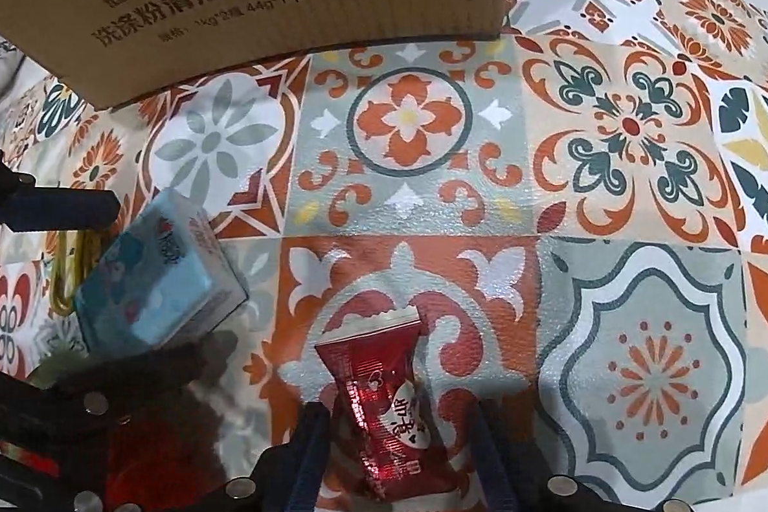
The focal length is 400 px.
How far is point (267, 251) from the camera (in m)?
0.15
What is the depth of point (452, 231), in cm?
13.6
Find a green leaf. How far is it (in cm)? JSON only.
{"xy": [250, 135], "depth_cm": 15.5}
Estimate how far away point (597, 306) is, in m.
0.12
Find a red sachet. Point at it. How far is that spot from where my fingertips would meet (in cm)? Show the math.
Where the fingertips would meet: at (401, 417), depth ≈ 12.9 cm
Red sachet: at (368, 354), depth ≈ 11.8 cm
Forward = object depth − fingertip depth = 11.8 − 12.9 = -1.1 cm
Right of the fingertips ≈ -1.0 cm
Down from the fingertips ≈ -2.3 cm
Straight-line distance = √(forward² + right² + down²) = √((-1.1)² + (-1.0)² + (-2.3)²) = 2.7 cm
